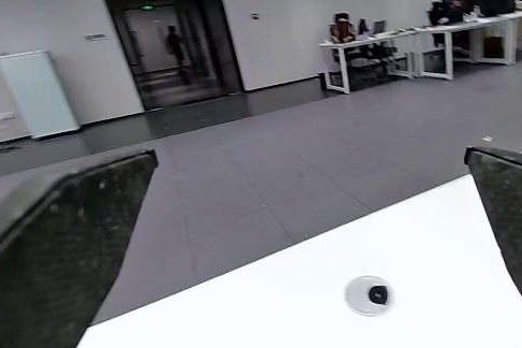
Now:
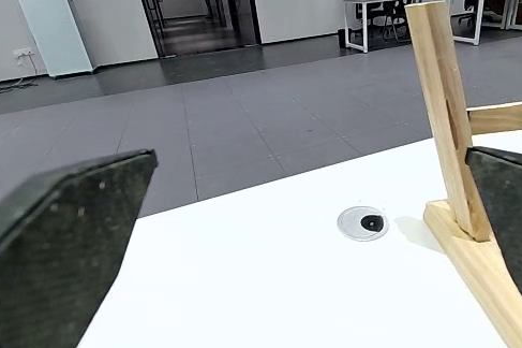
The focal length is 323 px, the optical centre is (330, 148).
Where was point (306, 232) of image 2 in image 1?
[317, 309]
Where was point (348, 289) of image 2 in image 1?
out of view
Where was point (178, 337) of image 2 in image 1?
out of view
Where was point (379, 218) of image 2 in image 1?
[385, 289]
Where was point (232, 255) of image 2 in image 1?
[249, 342]
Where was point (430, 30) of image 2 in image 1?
moved
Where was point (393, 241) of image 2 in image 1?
[401, 311]
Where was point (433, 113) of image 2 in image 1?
moved
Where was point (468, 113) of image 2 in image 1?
moved
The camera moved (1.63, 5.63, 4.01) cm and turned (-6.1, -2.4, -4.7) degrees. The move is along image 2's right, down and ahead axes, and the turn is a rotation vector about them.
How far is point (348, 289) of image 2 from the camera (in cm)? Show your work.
Match in image 1: out of view, so can't triangulate
Estimated depth: about 31.5 cm
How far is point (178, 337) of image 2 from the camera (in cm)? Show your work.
Match in image 1: out of view, so can't triangulate
Estimated depth: about 28.1 cm
